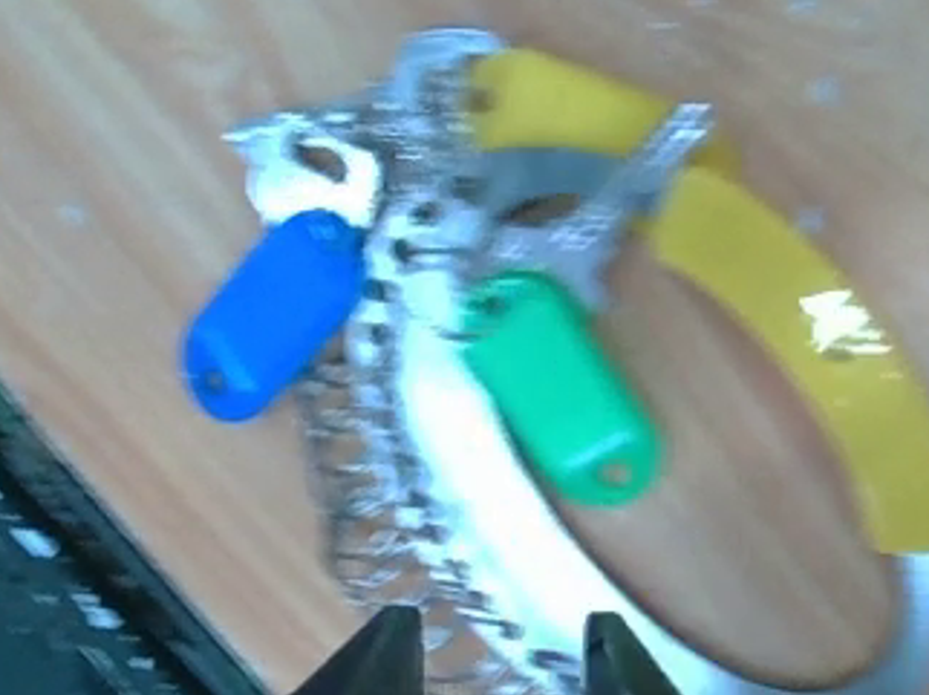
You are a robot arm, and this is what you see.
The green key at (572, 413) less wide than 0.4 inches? No
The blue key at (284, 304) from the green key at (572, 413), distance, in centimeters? 5.6 centimeters
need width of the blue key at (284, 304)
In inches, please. 0.8 inches
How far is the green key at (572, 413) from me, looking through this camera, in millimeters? 203 millimeters
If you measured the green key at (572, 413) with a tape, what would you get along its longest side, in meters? 0.048 meters
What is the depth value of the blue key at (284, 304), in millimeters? 205 millimeters
